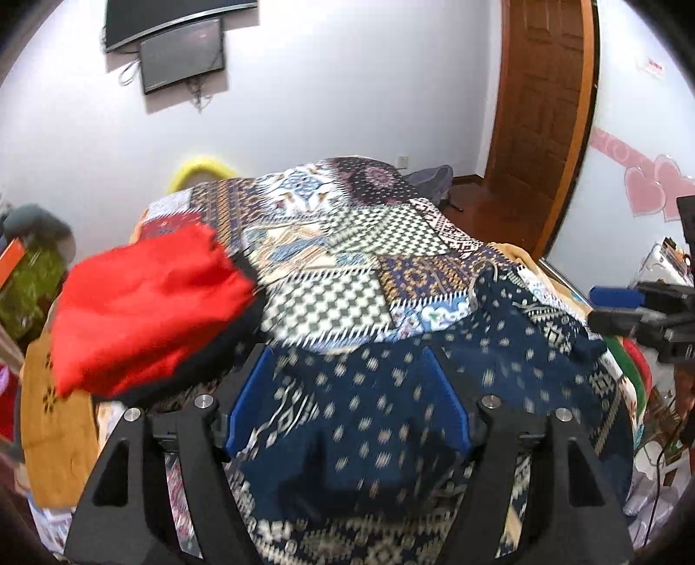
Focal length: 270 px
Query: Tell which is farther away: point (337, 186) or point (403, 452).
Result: Point (337, 186), by depth.
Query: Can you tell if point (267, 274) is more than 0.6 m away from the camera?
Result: Nope
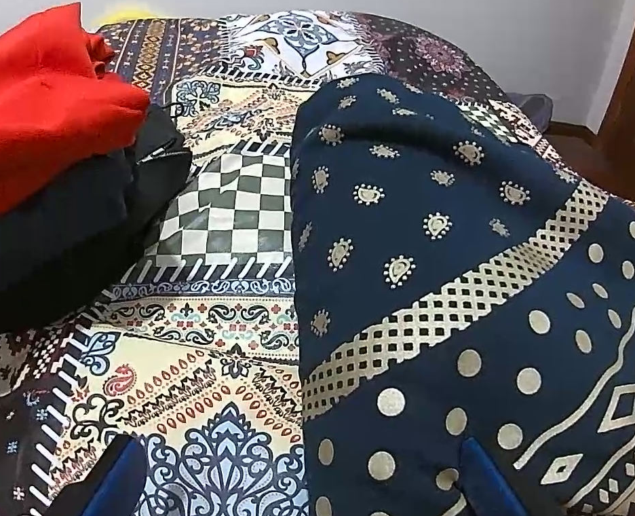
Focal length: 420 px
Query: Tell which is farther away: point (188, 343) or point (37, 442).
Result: Point (188, 343), by depth.
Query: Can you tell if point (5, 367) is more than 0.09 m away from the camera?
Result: Yep
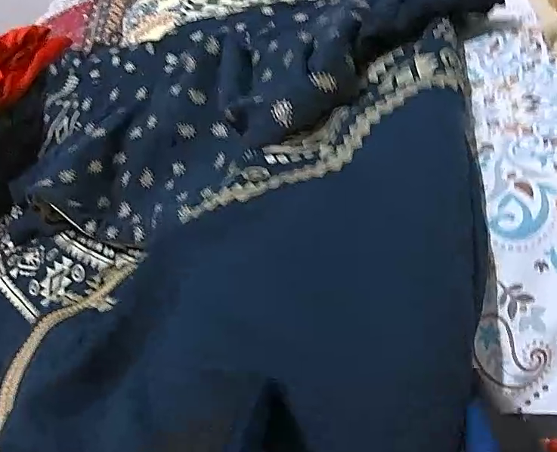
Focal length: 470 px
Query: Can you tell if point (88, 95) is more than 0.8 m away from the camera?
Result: Nope
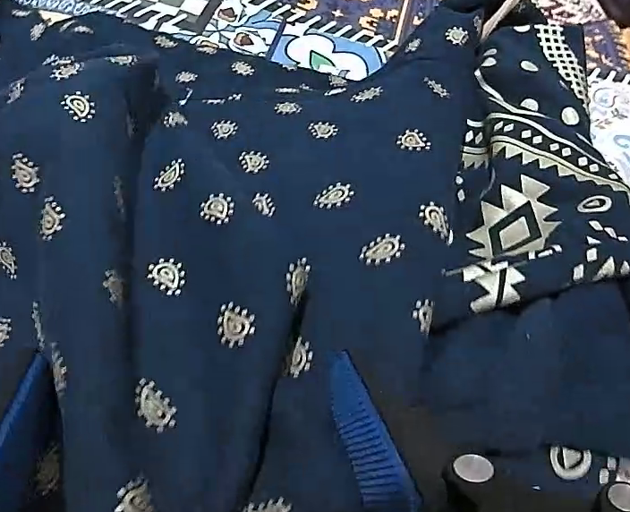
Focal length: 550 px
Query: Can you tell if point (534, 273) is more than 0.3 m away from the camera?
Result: Nope
